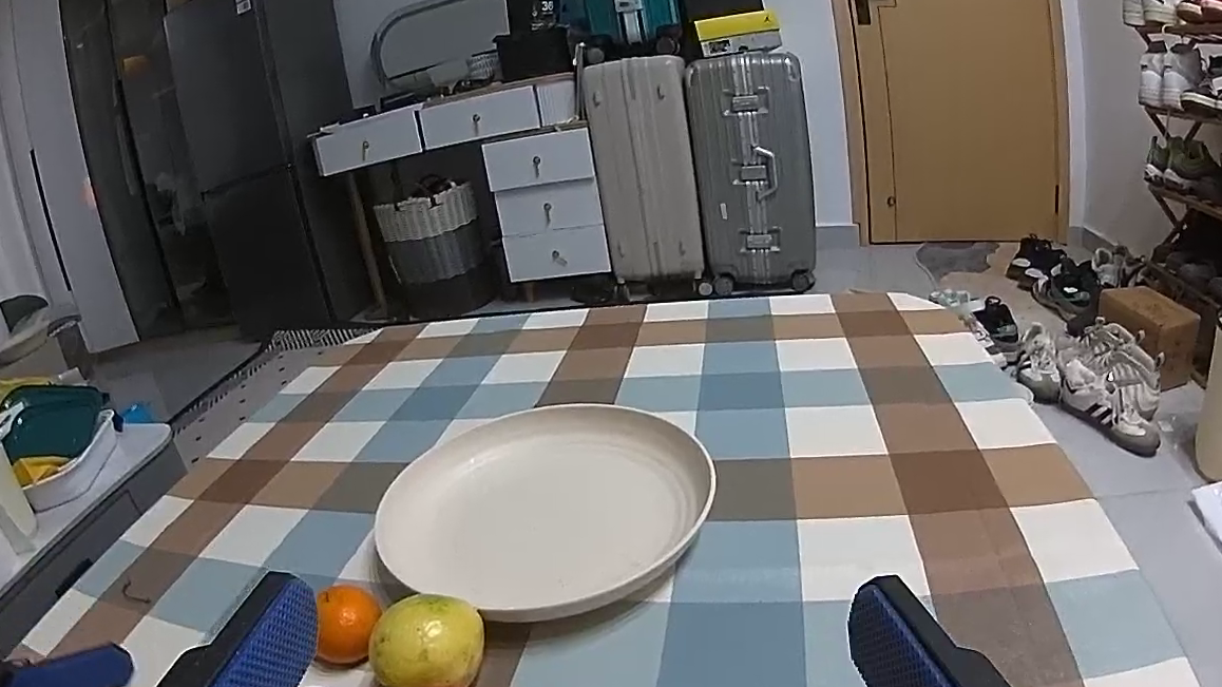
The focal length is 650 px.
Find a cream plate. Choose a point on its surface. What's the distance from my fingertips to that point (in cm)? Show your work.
Where the fingertips would meet: pixel (589, 581), depth ~ 12.9 cm
Cream plate: pixel (555, 511), depth ~ 40.5 cm
Ahead = object depth - fingertip depth = 40.5 - 12.9 = 27.6 cm
Right of the fingertips ~ -1.9 cm
Down from the fingertips ~ 3.2 cm
Straight-line distance = sqrt(ahead**2 + right**2 + down**2) = sqrt(27.6**2 + (-1.9)**2 + 3.2**2) = 27.8 cm
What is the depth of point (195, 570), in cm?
39.8
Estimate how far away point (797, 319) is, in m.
0.635
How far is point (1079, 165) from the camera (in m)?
1.813
